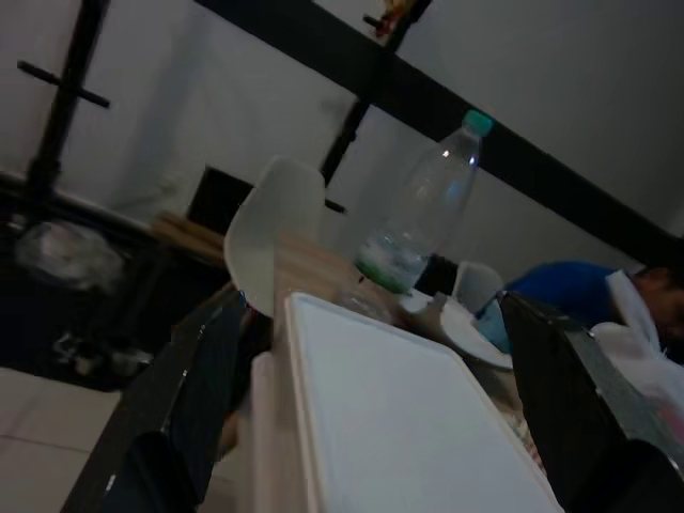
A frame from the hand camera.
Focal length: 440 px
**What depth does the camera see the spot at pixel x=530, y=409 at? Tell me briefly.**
3.5 inches.

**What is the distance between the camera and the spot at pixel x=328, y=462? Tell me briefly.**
About 8.8 inches.

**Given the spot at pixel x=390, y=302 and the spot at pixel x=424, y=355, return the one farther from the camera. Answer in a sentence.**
The spot at pixel x=390, y=302 lies farther out.

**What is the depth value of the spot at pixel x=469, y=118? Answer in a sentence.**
It's about 18.7 inches away.

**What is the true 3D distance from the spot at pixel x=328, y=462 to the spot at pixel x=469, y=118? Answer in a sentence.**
They're about 15.3 inches apart.

